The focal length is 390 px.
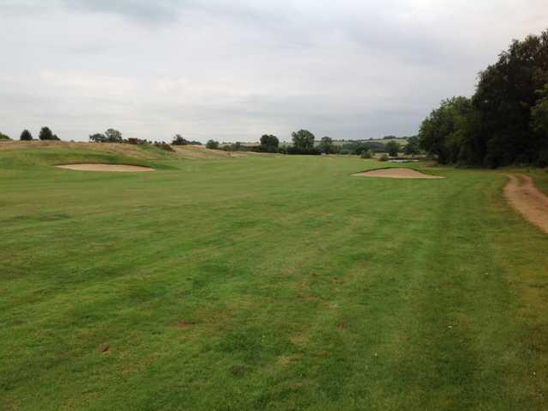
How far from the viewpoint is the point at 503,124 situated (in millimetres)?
48343

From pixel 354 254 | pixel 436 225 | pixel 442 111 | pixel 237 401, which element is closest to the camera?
pixel 237 401

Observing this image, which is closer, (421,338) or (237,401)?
(237,401)

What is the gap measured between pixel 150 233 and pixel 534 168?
45.7 m

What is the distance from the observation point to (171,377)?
12.6ft

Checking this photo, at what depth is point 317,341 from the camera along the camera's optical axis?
15.2 feet

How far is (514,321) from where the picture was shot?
5258 mm

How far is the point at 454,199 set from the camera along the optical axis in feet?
58.4

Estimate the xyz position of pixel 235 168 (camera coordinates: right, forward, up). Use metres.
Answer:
(-4.17, 41.72, 3.93)

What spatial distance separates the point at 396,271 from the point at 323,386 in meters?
4.03

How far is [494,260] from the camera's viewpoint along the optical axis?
8135 millimetres

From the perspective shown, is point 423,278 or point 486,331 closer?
point 486,331

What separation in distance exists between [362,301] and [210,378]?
2.82m

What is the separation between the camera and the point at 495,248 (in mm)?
9174

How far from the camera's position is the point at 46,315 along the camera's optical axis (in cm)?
497

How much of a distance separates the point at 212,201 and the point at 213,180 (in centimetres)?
1160

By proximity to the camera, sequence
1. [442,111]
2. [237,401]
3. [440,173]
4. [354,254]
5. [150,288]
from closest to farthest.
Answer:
[237,401]
[150,288]
[354,254]
[440,173]
[442,111]

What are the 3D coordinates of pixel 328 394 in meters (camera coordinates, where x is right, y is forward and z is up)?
(0.52, 3.68, -1.80)

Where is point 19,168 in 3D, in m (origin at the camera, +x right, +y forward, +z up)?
(-19.99, 30.44, 2.94)

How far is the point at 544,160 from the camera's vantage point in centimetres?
4194

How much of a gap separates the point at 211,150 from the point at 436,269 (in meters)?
70.1

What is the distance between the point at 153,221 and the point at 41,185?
13.4 meters
